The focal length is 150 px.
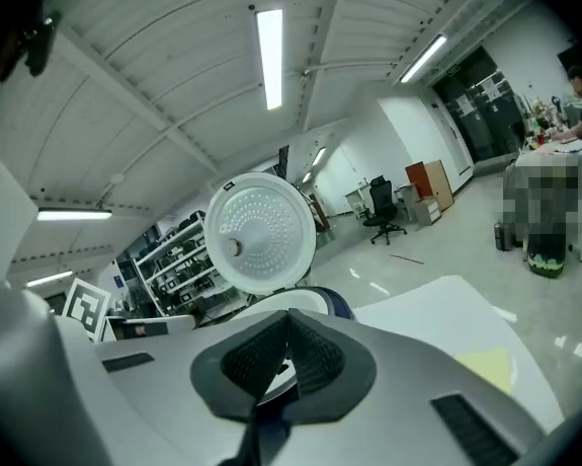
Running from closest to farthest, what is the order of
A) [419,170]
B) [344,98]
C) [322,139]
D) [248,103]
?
[248,103], [419,170], [344,98], [322,139]

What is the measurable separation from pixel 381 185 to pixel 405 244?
3.886 ft

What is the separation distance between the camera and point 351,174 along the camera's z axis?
4057 millimetres

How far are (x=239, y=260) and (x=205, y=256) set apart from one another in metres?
2.784

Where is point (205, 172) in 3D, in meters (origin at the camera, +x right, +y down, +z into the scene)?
(-1.805, -1.286, 2.870)

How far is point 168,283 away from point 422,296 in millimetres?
3839

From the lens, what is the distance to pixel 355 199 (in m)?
3.922

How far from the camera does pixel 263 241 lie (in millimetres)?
328

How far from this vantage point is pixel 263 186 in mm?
305

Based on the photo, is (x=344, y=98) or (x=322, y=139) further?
(x=322, y=139)

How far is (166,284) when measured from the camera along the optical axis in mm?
2616

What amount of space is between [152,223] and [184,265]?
57.46 inches

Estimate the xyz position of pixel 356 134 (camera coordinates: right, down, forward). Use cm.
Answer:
(157.1, -235.0, 310.4)

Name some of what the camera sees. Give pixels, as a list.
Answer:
- yellow note (489, 367)

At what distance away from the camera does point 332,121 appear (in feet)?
9.924

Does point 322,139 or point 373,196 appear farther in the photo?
point 322,139

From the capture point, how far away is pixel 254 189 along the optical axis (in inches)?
12.31

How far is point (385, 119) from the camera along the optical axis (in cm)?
221.4
